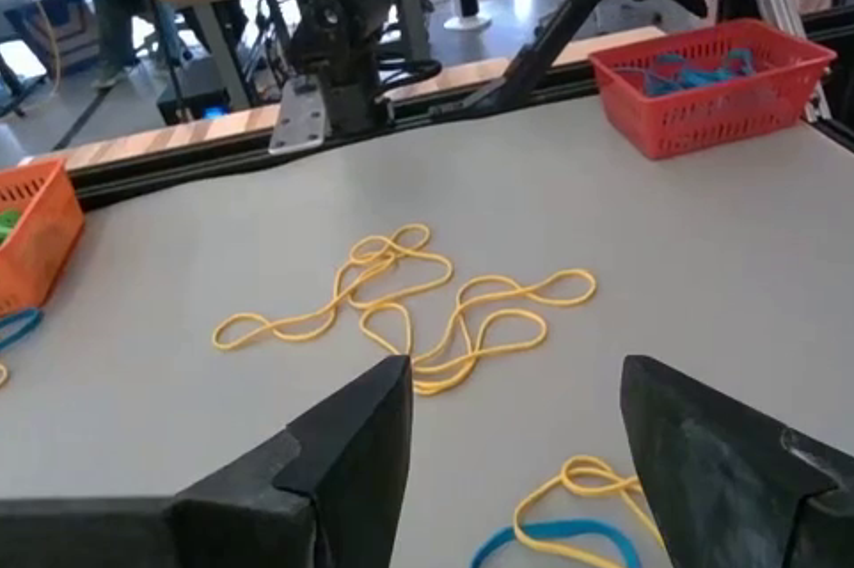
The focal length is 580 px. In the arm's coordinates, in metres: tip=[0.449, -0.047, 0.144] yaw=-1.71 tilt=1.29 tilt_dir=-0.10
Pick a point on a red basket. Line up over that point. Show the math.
Red basket: at (680, 121)
Where the gripper would land: below the picture
Gap right in the picture: about 0.137 m
Gap up in the picture: about 0.333 m
Picture right, in the arm's axes = (cos(yaw), sin(yaw)) = (cos(-1.71), sin(-1.71)) = (-0.139, -0.990)
Picture up, in the arm's axes = (-sin(yaw), cos(yaw)) = (0.990, -0.139)
Move = gap right * picture right + gap up * picture up = 0.137 * (-0.139, -0.990) + 0.333 * (0.990, -0.139) = (0.311, -0.182) m
New position = tip + move = (0.449, -0.047) + (0.311, -0.182) = (0.760, -0.229) m
Distance to move = sqrt(0.311^2 + (-0.182)^2) = 0.360 m
Lined up before moving (within 0.02 m)? 0.360 >= 0.02, so no
